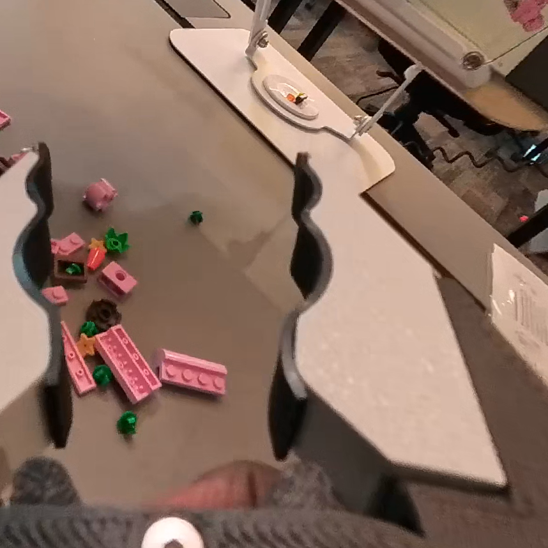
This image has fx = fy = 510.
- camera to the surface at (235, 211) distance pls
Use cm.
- 34.0 cm
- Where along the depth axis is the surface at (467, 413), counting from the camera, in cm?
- 7.7 cm
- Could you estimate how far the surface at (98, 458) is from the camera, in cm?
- 19.6 cm
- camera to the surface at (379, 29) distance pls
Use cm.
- 35.2 cm
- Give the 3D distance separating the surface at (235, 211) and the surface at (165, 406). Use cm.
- 15.2 cm
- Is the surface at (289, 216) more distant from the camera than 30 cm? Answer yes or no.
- Yes
